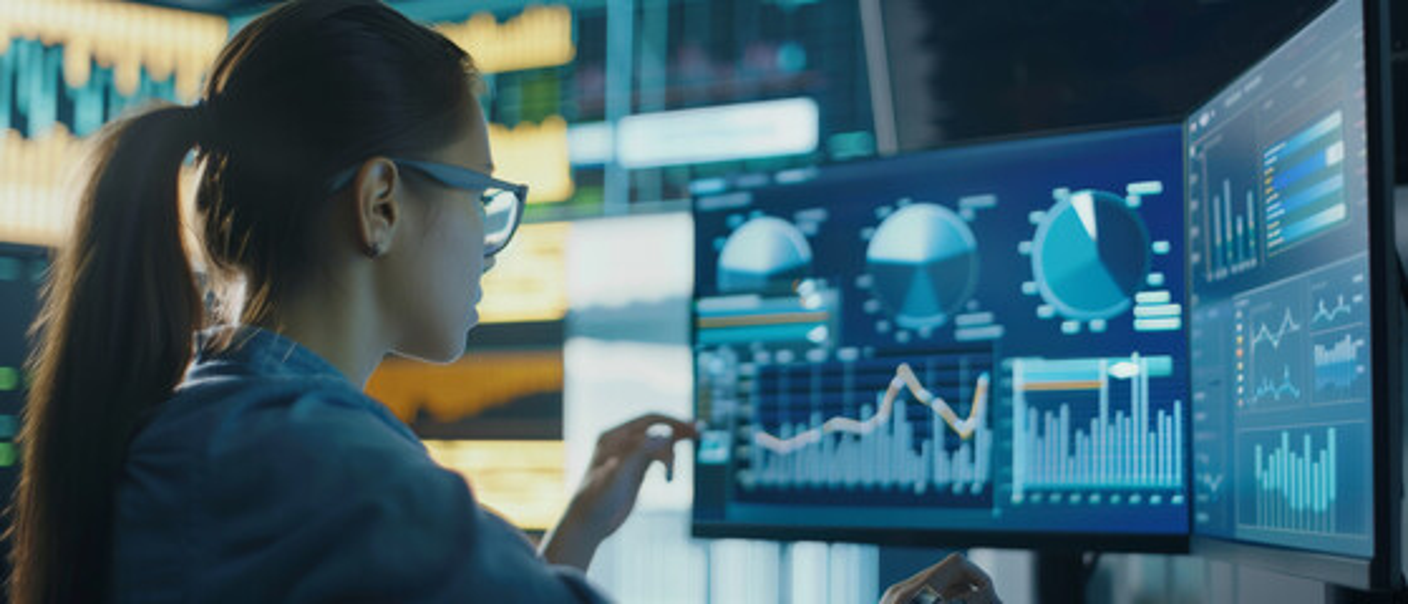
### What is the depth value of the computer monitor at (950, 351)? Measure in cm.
182.0 cm

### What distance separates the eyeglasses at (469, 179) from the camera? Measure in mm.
1406 mm

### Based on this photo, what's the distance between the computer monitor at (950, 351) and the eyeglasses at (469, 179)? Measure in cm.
56.8 cm

